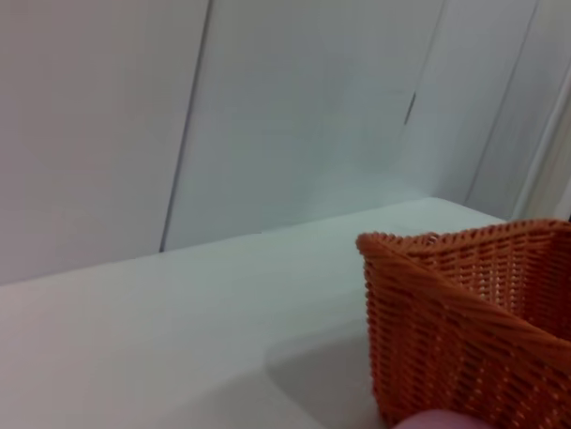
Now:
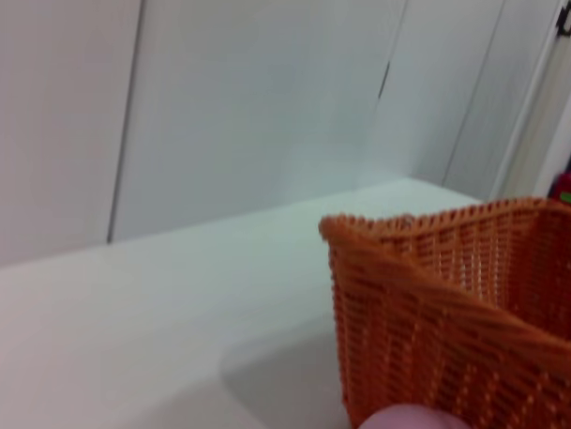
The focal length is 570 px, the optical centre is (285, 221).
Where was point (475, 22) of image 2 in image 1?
[498, 51]
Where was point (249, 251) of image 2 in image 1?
[285, 261]
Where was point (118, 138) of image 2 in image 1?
[174, 158]
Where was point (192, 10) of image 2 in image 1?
[241, 47]
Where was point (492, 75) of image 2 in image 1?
[514, 101]
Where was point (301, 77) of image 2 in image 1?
[334, 104]
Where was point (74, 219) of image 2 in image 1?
[134, 229]
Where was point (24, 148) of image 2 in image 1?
[97, 167]
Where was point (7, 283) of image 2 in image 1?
[78, 284]
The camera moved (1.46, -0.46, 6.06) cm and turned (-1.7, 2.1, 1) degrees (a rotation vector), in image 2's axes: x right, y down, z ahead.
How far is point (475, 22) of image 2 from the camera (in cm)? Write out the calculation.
Same point in image 1: (498, 51)
Lens distortion: small
With the camera's turn undone = (498, 51) rotated by (1.7, -2.1, -1) degrees = (473, 31)
Disparity in y = 31 − 22 = 9 px, too small to triangulate
Depth ≈ 99.8 cm
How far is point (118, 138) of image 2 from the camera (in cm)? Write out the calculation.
Same point in image 1: (174, 158)
Lens distortion: small
With the camera's turn undone = (174, 158) rotated by (1.7, -2.1, -1) degrees = (150, 142)
Disparity in x = 150 − 118 = 32 px
Pixels from centre = 150 − 285 = -135 px
Depth = (focal length × move right − pixels from centre × move ahead) ÷ disparity = (570 × 1.46 − (-135) × 6.06) ÷ 32 = (832.2 − (-818.1)) ÷ 32 = 1650.3 ÷ 32 = 51.6 cm
